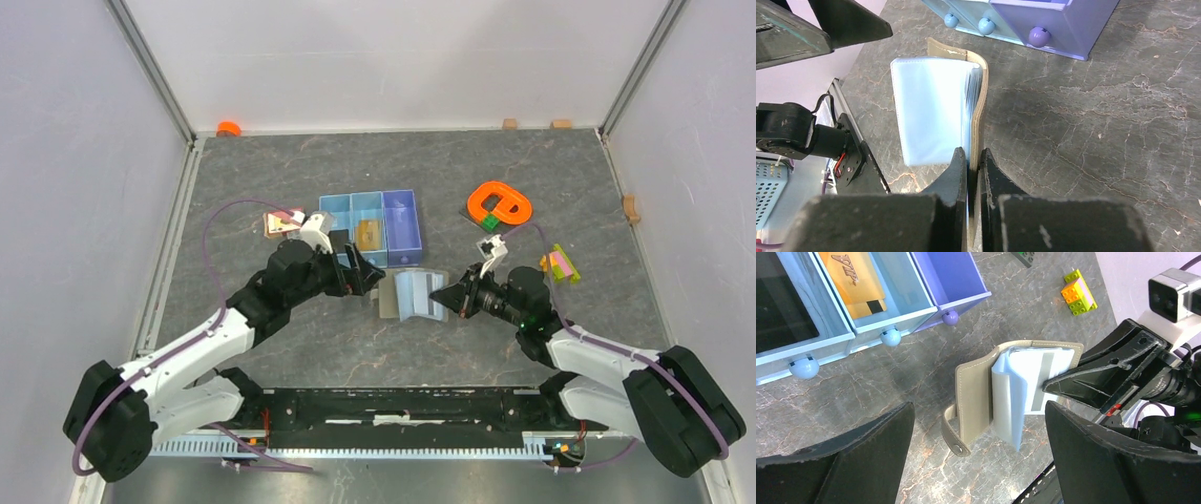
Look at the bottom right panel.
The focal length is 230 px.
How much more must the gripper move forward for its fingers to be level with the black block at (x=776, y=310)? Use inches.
3.6 in.
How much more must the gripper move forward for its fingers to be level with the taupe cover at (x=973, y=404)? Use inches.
1.4 in.
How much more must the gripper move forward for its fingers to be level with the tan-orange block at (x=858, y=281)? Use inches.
6.0 in.
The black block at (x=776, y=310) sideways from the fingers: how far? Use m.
0.176 m to the left.
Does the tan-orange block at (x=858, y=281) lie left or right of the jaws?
Left.
